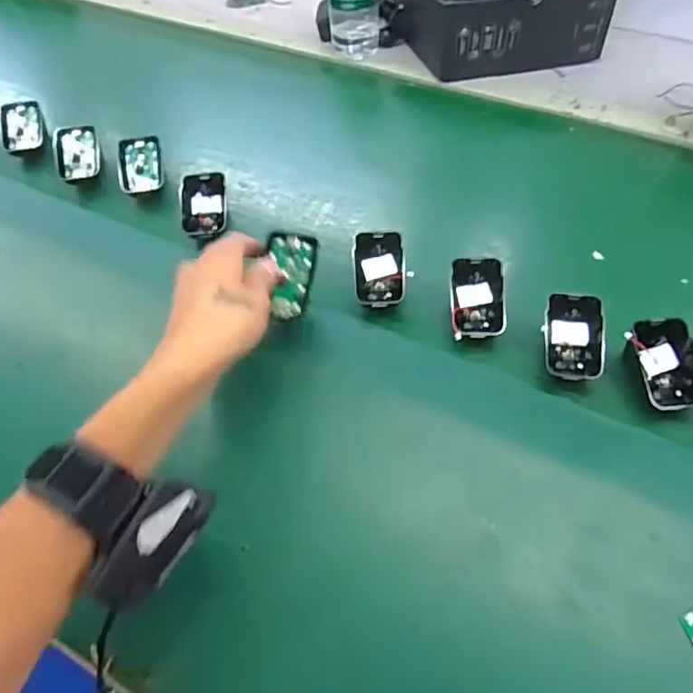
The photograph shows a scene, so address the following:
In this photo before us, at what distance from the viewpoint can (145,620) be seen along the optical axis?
360mm

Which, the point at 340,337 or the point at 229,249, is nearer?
the point at 229,249

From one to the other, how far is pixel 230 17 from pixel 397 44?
0.887 feet

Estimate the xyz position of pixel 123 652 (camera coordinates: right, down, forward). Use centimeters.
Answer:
(-14.1, 19.5, 34.8)

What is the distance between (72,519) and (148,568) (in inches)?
1.91

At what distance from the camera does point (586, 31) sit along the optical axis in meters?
0.683

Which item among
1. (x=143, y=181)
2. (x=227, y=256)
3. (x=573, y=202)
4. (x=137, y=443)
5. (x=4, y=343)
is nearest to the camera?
(x=137, y=443)

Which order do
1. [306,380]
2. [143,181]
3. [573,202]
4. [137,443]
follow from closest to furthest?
1. [137,443]
2. [306,380]
3. [143,181]
4. [573,202]

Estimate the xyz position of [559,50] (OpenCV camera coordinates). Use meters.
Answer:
(0.284, -0.395, 0.692)

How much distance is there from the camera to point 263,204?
0.566 m

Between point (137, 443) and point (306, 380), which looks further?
point (306, 380)

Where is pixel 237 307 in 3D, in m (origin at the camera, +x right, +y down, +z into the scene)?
(-0.071, -0.026, 0.354)

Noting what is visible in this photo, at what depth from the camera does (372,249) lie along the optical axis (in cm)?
47.1

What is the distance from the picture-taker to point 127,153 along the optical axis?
22.81 inches

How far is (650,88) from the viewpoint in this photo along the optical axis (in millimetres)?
679

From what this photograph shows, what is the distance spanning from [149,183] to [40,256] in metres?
0.132

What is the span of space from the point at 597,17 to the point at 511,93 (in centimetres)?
15.2

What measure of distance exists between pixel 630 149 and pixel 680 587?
1.646 ft

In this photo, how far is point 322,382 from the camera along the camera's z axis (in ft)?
1.448

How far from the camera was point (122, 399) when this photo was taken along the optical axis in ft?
0.999

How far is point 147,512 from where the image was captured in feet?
0.955

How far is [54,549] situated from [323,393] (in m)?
0.214
